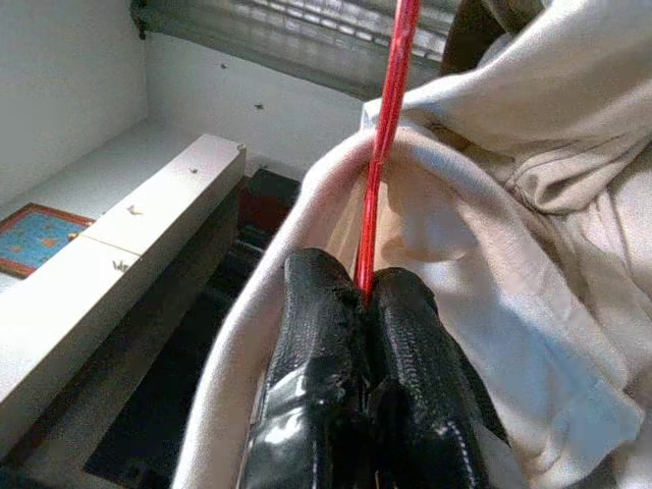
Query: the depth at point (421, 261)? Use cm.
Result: 13.5 cm.
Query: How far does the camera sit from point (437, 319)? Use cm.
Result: 7.4 cm.
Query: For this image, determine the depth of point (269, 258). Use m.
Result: 0.113 m.
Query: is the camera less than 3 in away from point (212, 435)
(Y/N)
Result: N.
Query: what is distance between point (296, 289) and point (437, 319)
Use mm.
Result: 27 mm.
